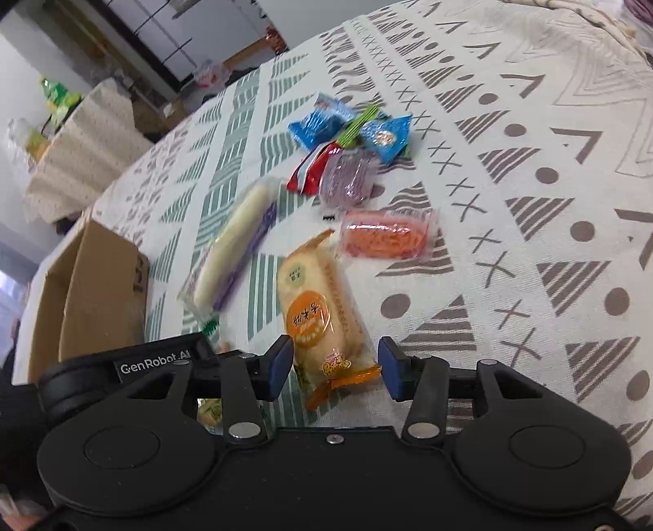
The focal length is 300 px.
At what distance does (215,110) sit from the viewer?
1.542 feet

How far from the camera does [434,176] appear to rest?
7.72 inches

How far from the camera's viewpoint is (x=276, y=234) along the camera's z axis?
237 millimetres

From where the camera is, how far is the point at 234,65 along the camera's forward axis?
204.7 cm

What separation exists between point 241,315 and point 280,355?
11.1 cm

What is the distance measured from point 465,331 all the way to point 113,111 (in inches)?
44.57

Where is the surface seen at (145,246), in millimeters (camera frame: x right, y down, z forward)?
(-250, -31, 349)

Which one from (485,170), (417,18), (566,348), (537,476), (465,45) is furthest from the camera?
(417,18)

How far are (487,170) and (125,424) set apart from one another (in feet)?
0.72

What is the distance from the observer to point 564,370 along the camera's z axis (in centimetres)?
10.9

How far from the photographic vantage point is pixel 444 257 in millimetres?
165

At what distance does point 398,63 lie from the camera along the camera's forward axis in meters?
0.28

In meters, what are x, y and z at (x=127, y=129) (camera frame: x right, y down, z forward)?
(-0.689, -0.465, 0.764)

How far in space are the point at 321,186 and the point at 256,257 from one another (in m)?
0.07

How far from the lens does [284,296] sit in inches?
6.45

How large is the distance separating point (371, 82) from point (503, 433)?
0.33 metres

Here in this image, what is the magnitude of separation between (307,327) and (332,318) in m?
0.01

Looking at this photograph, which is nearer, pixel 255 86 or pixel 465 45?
pixel 465 45

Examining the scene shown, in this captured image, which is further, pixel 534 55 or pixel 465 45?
pixel 465 45

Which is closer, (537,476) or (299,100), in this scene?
(537,476)

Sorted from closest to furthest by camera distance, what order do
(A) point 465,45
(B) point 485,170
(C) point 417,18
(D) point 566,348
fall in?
(D) point 566,348 → (B) point 485,170 → (A) point 465,45 → (C) point 417,18

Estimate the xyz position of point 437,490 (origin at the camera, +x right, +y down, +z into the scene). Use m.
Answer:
(0.018, 0.038, 0.040)

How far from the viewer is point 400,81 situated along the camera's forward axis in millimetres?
261
